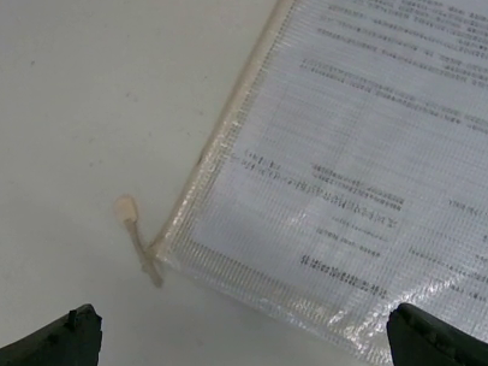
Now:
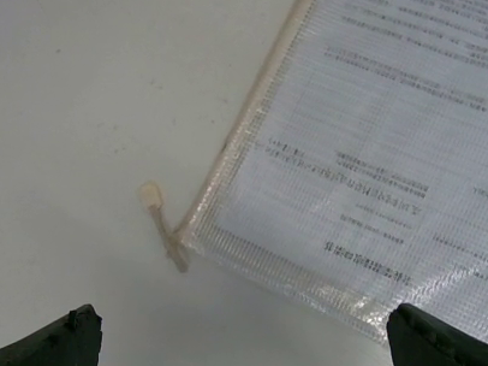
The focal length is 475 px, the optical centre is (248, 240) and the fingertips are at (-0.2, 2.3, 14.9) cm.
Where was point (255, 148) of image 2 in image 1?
[231, 161]
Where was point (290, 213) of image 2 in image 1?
[266, 227]
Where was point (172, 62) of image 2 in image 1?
[148, 73]
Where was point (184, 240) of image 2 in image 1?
[159, 254]
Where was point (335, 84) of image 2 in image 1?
[311, 97]
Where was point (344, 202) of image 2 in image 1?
[320, 215]
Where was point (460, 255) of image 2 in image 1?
[436, 268]
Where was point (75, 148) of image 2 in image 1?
[50, 161]
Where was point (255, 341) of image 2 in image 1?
[232, 356]
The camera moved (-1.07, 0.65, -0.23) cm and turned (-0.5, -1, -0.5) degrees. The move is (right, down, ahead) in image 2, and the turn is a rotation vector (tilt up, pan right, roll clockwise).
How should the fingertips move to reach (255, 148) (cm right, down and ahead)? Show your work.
Match in image 1: (231, 161)
Lens distortion: small
Corrected for the turn = (231, 161) rotated by (0.5, 1, 0.5) degrees = (240, 157)
Disparity in x = 240 - 255 = -15 px
Pixels from centre = 240 - 248 = -8 px
Depth = (focal length * move right - pixels from centre * move ahead) / disparity = (475 * (-1.07) - (-8) * (-0.23)) / (-15) = (-508.25 - 1.84) / (-15) = -510.09 / (-15) = 34.0 cm
Right of the camera = (x - centre x) * depth / focal length = (255 - 248) * 34.0 / 475 = 0.5 cm
Down from the camera = (y - centre y) * depth / focal length = (148 - 240) * 34.0 / 475 = -6.6 cm
From the fingertips = (right, down, depth) - fingertips = (0.5, -6.6, 34.0) - (-0.2, 2.3, 14.9) = (0.7, -8.9, 19.1) cm
Would closing now pinch that exact spot? no
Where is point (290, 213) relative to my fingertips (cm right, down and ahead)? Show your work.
Match in image 1: (266, 227)
Lens distortion: small
Corrected for the turn = (266, 227) rotated by (0.5, 1, 0.5) degrees = (274, 223)
Disparity in x = 274 - 290 = -16 px
Pixels from centre = 274 - 248 = 26 px
Depth = (focal length * move right - pixels from centre * move ahead) / disparity = (475 * (-1.07) - 26 * (-0.23)) / (-16) = (-508.25 - (-5.98)) / (-16) = -502.27 / (-16) = 31.4 cm
Right of the camera = (x - centre x) * depth / focal length = (290 - 248) * 31.4 / 475 = 2.8 cm
Down from the camera = (y - centre y) * depth / focal length = (213 - 240) * 31.4 / 475 = -1.8 cm
From the fingertips = (right, down, depth) - fingertips = (2.8, -1.8, 31.4) - (-0.2, 2.3, 14.9) = (3.0, -4.1, 16.5) cm
Would closing now pinch that exact spot? no
